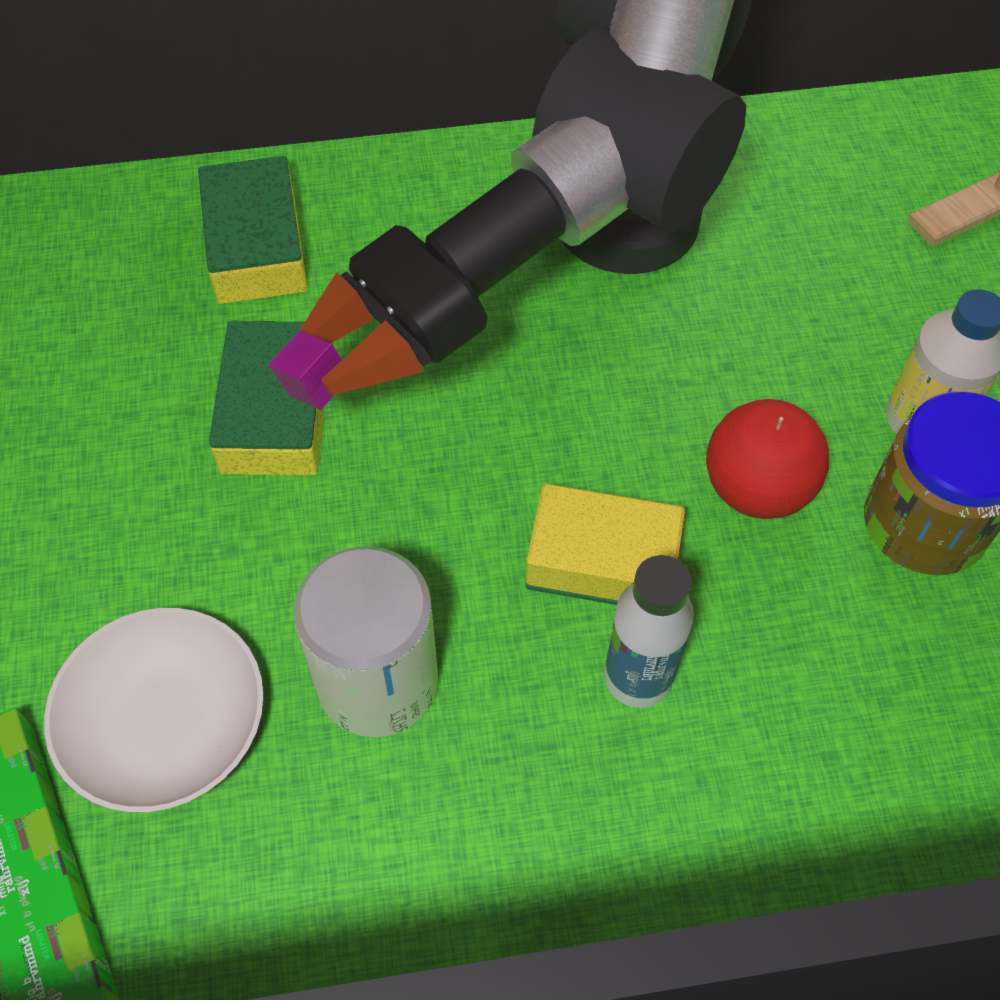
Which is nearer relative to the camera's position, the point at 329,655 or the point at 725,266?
the point at 329,655

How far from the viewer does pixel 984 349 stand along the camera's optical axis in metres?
0.783

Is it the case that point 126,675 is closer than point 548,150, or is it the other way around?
point 548,150

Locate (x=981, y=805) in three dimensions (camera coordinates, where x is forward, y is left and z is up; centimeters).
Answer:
(73.4, -28.1, -17.8)

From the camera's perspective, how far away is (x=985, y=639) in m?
0.788

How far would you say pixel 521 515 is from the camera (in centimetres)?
83.3

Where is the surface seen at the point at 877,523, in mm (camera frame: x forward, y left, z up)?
(804, -241, -15)

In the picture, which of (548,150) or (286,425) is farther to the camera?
(286,425)

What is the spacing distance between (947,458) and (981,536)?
0.198ft

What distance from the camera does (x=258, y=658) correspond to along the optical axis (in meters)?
0.779

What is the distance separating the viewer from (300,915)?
2.297 ft

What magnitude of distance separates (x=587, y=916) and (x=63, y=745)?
315 millimetres

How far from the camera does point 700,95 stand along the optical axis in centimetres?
69.2

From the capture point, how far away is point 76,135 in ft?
4.567

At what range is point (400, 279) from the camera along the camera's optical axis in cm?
69.8

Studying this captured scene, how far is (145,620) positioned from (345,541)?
0.136 m

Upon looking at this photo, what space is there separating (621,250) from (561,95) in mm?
214
